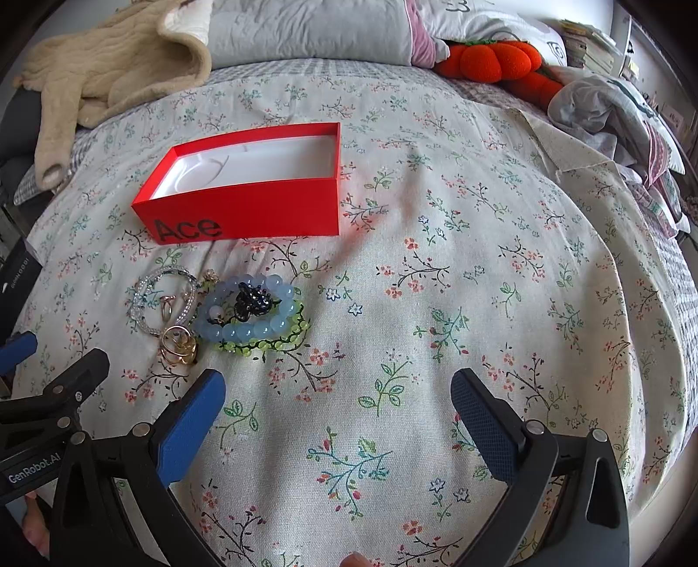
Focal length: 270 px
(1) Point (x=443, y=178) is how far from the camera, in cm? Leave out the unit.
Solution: 26.2
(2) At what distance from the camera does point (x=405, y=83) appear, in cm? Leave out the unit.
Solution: 37.6
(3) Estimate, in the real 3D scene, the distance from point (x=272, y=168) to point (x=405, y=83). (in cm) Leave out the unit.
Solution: 38.0
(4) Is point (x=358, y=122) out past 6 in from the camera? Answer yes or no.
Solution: Yes
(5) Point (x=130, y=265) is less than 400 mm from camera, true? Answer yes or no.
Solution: Yes
